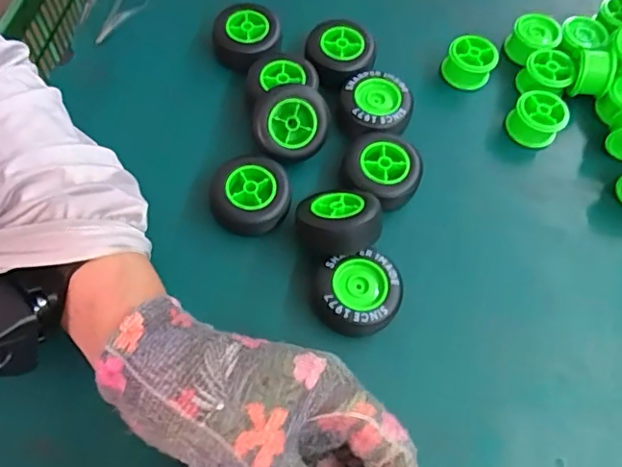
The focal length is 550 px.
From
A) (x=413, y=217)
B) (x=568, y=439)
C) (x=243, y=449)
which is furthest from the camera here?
(x=413, y=217)

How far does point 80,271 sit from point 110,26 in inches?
9.58

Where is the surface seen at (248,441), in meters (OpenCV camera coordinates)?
(-0.024, 0.078, 0.208)

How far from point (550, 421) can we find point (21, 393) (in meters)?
0.285

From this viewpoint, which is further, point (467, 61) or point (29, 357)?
point (467, 61)

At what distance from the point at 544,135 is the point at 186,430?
1.010 feet

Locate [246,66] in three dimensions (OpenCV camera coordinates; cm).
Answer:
(-4.7, -12.2, 40.0)

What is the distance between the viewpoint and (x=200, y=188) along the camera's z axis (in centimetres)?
35.6

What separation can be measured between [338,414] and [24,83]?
252mm

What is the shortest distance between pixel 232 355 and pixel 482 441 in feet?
0.535

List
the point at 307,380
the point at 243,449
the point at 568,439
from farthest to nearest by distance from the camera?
the point at 568,439 > the point at 307,380 > the point at 243,449

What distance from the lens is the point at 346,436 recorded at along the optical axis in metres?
0.236

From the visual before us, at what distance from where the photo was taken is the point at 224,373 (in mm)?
221

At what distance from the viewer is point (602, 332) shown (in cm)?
34.2

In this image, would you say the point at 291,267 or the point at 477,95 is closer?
the point at 291,267

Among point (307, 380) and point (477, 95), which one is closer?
point (307, 380)

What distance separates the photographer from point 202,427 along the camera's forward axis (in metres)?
0.211

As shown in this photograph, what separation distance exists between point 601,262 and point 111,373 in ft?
0.988

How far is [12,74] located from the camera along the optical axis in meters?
0.301

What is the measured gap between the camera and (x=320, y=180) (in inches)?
14.73

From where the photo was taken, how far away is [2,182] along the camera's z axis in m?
0.270

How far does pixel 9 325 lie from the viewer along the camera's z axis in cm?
23.3

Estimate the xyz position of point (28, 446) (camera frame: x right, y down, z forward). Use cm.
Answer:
(-14.8, 11.2, 28.0)
